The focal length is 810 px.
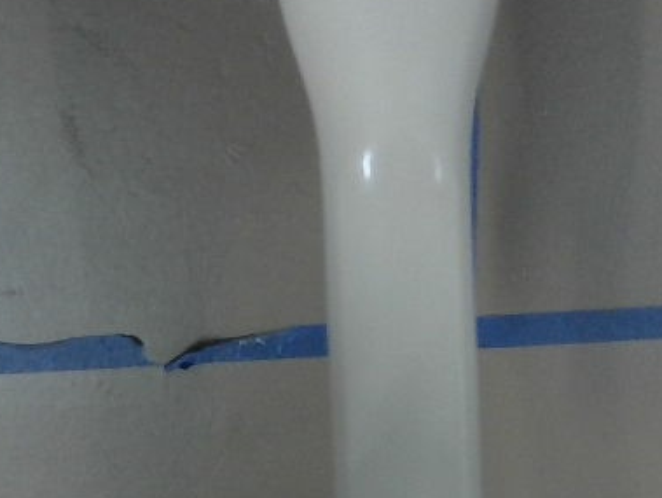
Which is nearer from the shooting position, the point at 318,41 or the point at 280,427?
the point at 318,41

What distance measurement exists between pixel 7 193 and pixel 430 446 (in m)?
0.129

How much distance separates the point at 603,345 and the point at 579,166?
0.051 meters

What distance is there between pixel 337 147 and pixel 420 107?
0.048 ft

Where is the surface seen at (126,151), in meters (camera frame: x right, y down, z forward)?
(-0.049, -0.024, 0.198)

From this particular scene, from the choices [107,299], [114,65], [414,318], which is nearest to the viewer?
[414,318]

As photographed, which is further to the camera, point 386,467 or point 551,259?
point 551,259

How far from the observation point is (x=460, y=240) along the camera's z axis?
0.427 ft

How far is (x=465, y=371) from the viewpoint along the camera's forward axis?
0.425 ft

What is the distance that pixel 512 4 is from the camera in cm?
18.8

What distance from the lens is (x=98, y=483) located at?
0.232 metres

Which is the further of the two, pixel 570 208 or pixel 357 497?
pixel 570 208

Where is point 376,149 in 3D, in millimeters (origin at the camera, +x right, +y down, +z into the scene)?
(7, -15, 127)

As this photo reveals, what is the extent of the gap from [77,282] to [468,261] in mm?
117

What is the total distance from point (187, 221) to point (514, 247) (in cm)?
8.4

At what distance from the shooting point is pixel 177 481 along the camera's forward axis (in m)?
0.232

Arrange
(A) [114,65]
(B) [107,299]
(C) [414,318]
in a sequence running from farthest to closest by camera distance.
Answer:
(B) [107,299], (A) [114,65], (C) [414,318]

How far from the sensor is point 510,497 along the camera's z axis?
23.7 centimetres

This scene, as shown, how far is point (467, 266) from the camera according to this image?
5.17 inches

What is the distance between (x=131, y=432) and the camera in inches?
8.90

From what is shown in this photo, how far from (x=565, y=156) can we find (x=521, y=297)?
0.039 m

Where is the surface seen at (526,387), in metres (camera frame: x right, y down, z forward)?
(0.054, 0.038, 0.224)

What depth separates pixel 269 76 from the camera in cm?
19.3
